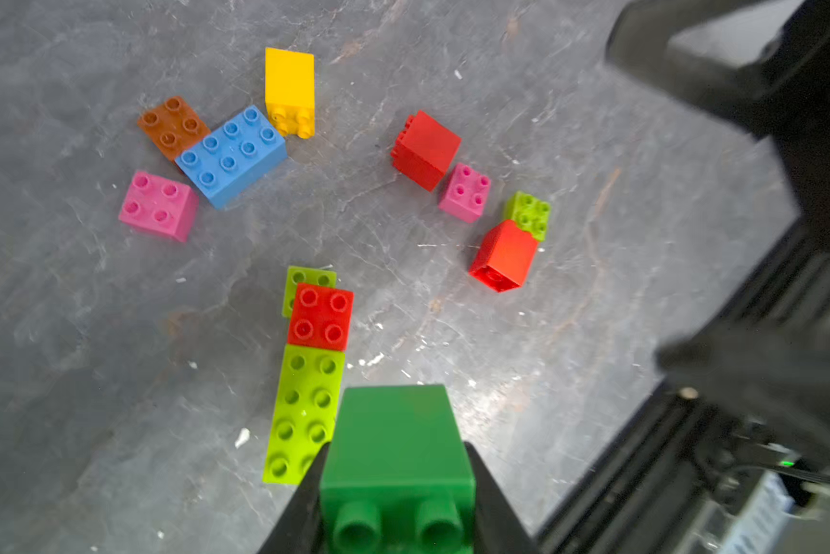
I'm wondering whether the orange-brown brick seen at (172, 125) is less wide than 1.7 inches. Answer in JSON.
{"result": true}
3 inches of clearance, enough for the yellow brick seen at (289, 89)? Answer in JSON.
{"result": true}
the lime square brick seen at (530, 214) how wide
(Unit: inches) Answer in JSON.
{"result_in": 1.4}
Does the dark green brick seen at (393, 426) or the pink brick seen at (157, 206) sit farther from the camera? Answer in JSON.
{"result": "pink brick"}
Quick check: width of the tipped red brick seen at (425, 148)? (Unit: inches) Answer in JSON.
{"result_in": 1.7}
